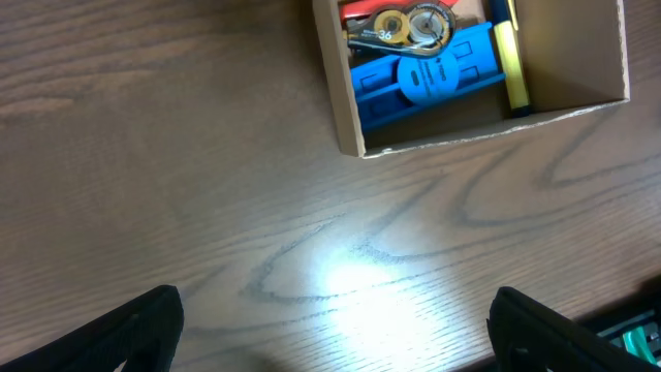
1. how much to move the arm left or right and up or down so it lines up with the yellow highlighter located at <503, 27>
The move is 0.149 metres to the right and 0.069 metres up.
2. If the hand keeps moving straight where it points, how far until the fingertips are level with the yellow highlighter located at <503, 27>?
0.252 metres.
